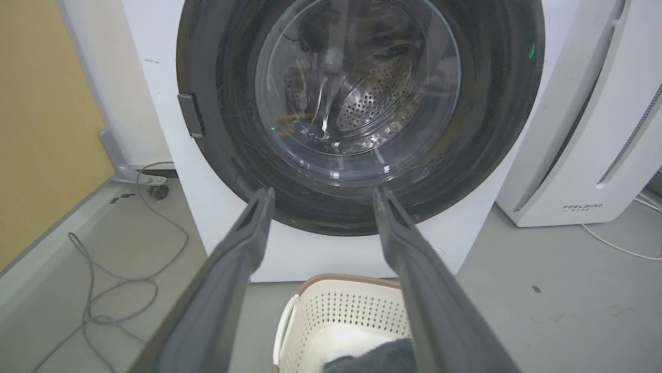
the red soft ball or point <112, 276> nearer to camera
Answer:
I can't answer that: there isn't a red soft ball in the photo.
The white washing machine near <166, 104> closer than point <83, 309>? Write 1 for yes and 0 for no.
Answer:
1
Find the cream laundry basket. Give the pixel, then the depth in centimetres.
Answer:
<341, 305>, 54 cm
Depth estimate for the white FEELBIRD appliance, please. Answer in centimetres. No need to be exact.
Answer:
Roughly 59 cm.
